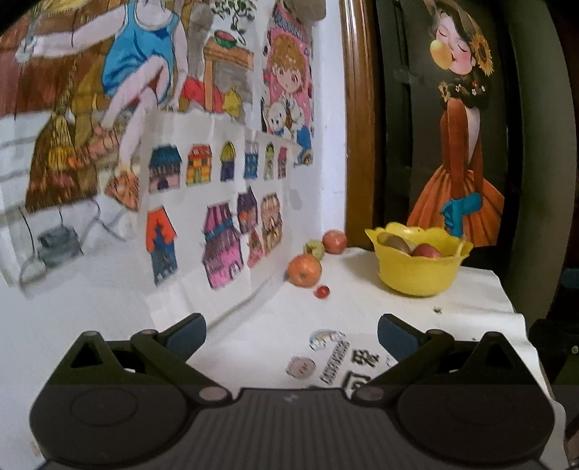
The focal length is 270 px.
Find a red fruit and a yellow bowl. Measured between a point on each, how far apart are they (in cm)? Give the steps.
Red fruit: pixel (334, 240), depth ~ 69.5 cm
Yellow bowl: pixel (419, 276), depth ~ 43.1 cm
Difference in the image plane ~ 13.2 cm
Depth difference = 69.5 - 43.1 = 26.4 cm
Straight-line distance = sqrt(difference in the image plane**2 + depth difference**2) = sqrt(13.2**2 + 26.4**2) = 29.5 cm
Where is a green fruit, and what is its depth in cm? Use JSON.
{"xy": [314, 247], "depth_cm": 65.0}
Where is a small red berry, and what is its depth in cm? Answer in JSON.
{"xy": [322, 291], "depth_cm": 48.6}
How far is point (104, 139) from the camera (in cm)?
17.9
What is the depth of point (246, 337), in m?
0.376
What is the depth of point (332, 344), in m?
0.362
